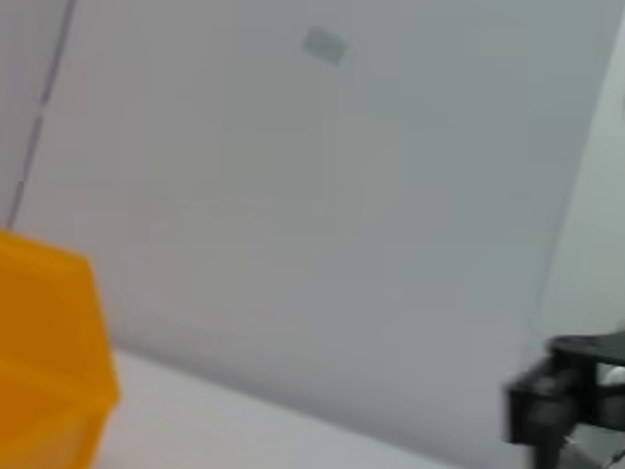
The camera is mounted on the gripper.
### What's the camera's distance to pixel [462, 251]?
33.9 inches

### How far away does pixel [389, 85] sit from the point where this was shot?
33.9 inches

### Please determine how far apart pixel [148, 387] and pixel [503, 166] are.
11.4 inches

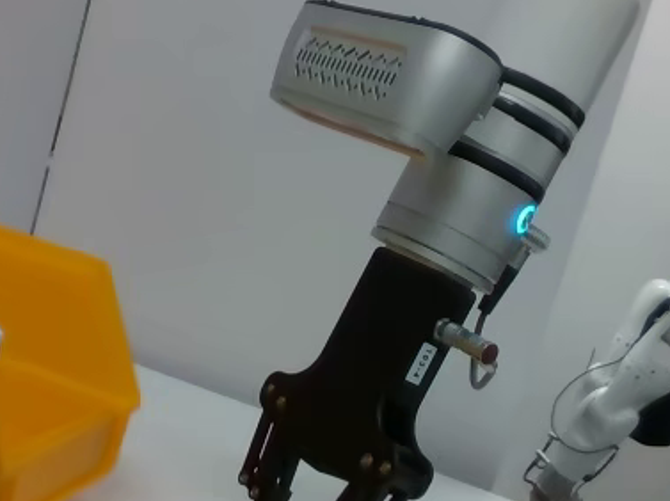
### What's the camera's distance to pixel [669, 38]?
92.7 inches

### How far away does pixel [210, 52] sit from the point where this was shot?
32.2 inches

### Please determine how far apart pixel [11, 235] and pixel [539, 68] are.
9.9 inches

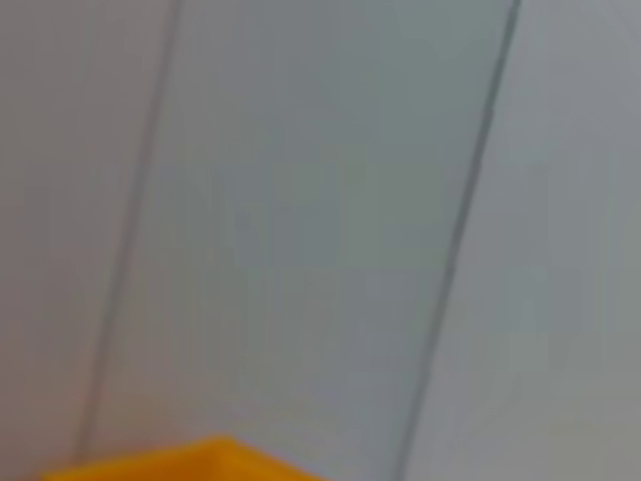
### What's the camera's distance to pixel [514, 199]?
32.1 inches

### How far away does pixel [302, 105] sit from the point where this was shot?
23.6 inches

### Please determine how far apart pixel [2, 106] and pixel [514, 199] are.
19.5 inches

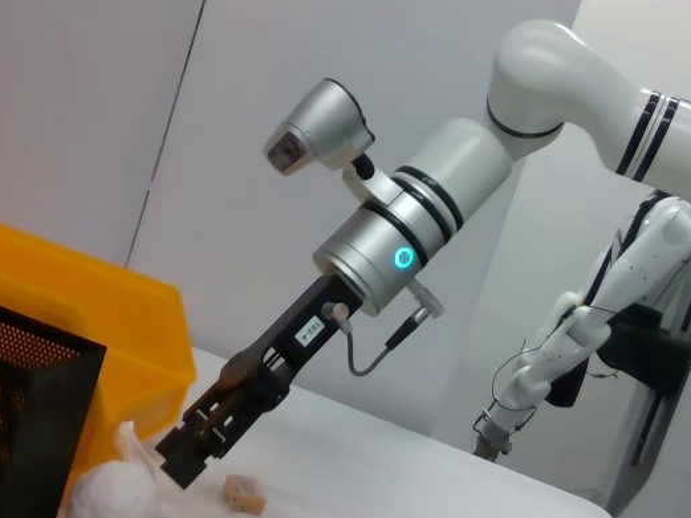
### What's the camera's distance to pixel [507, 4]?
33.6 inches

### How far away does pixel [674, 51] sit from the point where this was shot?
93.0 inches

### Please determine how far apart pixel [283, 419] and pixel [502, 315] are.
72.3 inches

